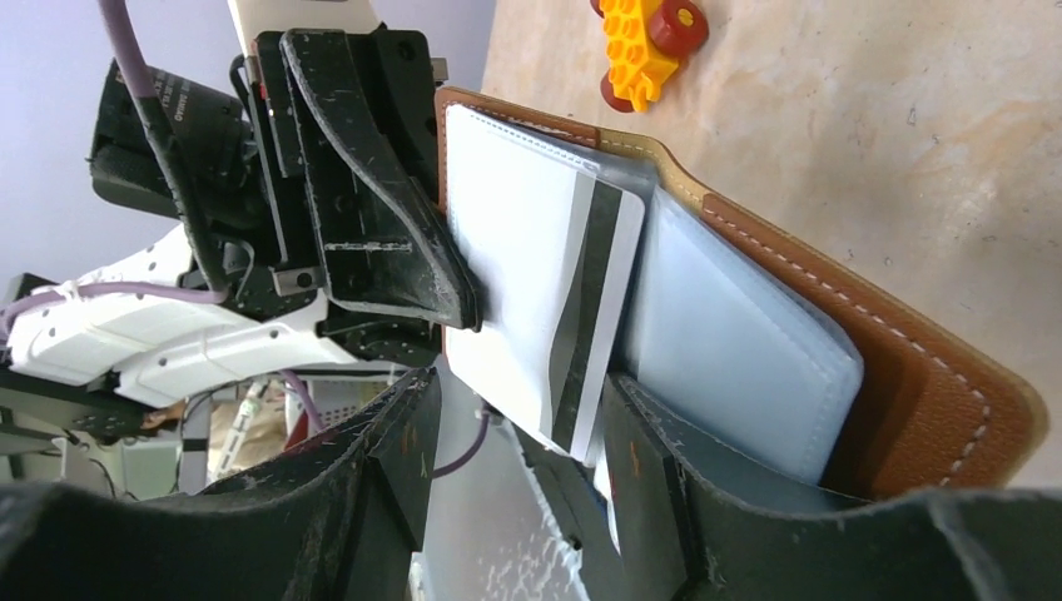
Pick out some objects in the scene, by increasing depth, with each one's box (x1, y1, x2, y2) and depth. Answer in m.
1. brown leather wallet: [436, 88, 1048, 498], 0.078 m
2. yellow plastic toy: [591, 0, 709, 113], 0.267 m

